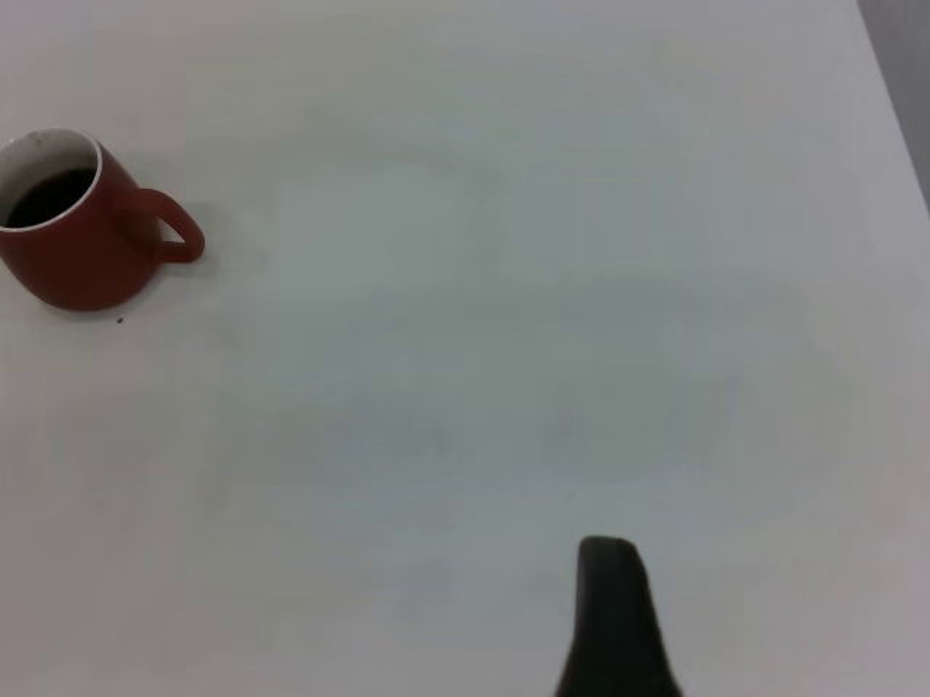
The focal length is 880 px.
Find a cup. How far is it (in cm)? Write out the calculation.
Location: (82, 241)
Opposite edges: (31, 293), (126, 170)
Apparent span = sqrt((126 - 31)**2 + (293 - 170)**2) = 155 px
Physical span ~ 10.1 cm
Depth = focal length * physical span / apparent span = 880 * 10.1 / 155 = 57.3 cm
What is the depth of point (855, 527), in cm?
48.9
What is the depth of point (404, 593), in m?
0.482
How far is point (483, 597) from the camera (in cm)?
47.9
